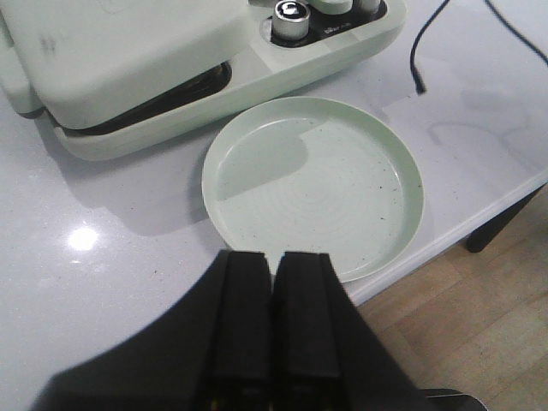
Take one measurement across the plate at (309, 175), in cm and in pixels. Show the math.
Real span ≈ 18.3 cm
Edges: (203, 172), (423, 202)
Span in the image = √((423 − 203)² + (202 − 172)²) = 222 px
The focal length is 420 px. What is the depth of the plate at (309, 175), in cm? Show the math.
Depth = focal length × real span / span in the image = 420 × 18.3 / 222 = 34.6 cm
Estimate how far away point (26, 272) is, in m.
0.313
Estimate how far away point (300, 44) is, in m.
0.379
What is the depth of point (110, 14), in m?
0.306
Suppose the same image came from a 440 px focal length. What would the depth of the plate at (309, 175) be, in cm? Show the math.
Depth = focal length × real span / span in the image = 440 × 18.3 / 222 = 36.3 cm
